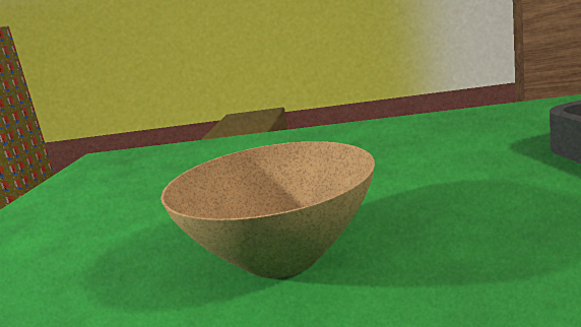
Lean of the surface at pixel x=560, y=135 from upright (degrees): 0
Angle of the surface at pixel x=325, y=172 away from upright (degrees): 31
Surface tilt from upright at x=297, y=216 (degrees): 16
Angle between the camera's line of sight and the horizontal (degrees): 18
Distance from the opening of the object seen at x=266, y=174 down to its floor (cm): 4.8
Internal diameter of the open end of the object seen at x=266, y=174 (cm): 11.8
